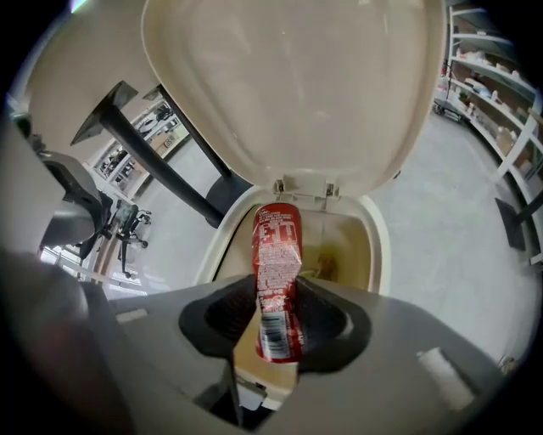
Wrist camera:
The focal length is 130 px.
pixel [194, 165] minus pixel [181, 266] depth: 60.6 cm
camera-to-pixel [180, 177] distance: 41.0 cm
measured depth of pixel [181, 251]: 65.8 cm
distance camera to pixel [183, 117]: 44.5 cm
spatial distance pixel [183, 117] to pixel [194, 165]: 88.8 cm
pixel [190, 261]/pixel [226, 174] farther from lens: pixel [226, 174]
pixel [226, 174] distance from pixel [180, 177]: 38.5 cm
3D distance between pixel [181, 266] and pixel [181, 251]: 9.7 cm
